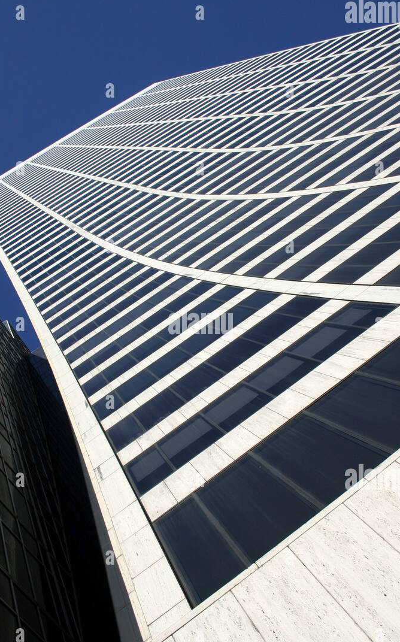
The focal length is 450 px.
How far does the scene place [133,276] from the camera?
37.6 m

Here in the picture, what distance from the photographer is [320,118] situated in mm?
47538

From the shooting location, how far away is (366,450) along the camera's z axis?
393 inches

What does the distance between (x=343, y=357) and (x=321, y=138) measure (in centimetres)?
3402

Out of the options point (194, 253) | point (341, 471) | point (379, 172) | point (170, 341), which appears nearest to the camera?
point (341, 471)

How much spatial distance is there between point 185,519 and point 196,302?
16.2 m

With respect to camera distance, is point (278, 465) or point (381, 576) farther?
point (278, 465)

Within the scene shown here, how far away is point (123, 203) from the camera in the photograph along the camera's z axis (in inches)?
2405

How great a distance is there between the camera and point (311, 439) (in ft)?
37.4

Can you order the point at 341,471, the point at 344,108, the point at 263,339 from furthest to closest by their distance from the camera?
the point at 344,108 → the point at 263,339 → the point at 341,471

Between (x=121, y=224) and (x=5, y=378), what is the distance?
26.5 m

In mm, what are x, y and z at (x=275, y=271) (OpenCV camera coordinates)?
(4013, -2611, 24241)

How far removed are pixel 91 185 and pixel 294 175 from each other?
51.0 meters

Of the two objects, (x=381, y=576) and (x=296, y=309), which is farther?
(x=296, y=309)

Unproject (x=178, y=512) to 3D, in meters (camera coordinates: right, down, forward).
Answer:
(-0.56, 5.09, 11.65)

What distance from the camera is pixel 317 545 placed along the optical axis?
825 centimetres

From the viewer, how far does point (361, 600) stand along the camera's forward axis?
23.3ft

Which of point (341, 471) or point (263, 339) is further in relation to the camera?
point (263, 339)

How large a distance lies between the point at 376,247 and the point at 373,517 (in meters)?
14.4

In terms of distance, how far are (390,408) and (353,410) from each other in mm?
960

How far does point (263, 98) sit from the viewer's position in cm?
6808

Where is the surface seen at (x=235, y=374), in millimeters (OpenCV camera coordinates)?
(1324, 1996, 16586)

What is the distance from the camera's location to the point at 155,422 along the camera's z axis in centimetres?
1679
